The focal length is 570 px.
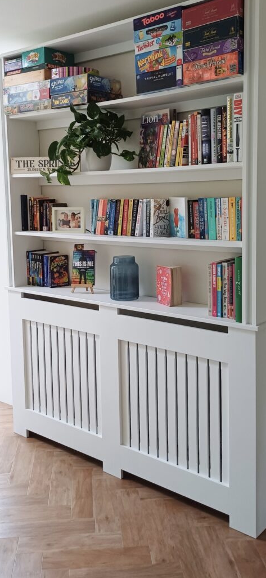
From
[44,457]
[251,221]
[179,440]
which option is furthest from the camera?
[44,457]

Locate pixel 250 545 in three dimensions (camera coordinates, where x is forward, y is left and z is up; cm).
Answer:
(243, -49, -108)

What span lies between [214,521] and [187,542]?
8.0 inches

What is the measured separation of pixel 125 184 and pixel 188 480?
1543 millimetres

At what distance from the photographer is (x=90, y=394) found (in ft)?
10.2

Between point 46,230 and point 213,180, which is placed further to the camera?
point 46,230

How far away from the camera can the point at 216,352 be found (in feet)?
8.19

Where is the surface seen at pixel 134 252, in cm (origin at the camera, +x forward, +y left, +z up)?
(308, -1, 20)

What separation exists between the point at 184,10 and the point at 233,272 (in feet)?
3.66

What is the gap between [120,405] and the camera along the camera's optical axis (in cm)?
293

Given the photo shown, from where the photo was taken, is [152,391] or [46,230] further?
[46,230]

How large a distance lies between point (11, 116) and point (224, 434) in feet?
6.90

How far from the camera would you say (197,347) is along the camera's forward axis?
2563mm

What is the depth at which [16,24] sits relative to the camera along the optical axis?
9.64ft

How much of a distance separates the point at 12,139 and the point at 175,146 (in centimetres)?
117

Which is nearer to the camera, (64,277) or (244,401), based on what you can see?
(244,401)

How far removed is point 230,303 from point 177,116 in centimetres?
99

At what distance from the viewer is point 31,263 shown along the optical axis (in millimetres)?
3426

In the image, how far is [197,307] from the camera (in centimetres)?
271

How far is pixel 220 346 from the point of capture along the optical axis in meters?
2.48

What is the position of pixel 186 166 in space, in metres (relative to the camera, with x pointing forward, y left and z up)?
(2.50, -0.24, 0.54)

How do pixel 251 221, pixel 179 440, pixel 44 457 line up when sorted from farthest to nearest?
pixel 44 457 > pixel 179 440 > pixel 251 221

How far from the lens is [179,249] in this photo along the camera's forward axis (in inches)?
113
